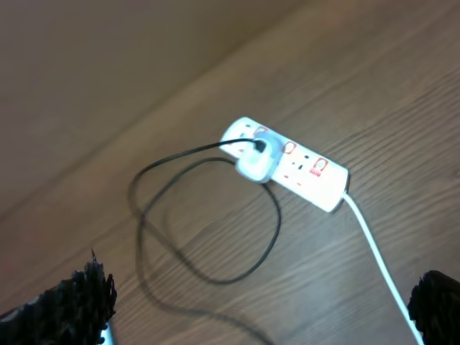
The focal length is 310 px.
(1) What's the distance between the gripper's fingertips and the white plug seen at <257, 164>? Answer in millimetres.
Solution: 348 mm
(2) lateral delta fingertips to the socket strip
Answer in millimetres.
Solution: right by 52 mm
(3) Forward distance along the tool axis, fingertips to the socket strip? Answer in millimetres.
Solution: 333 mm
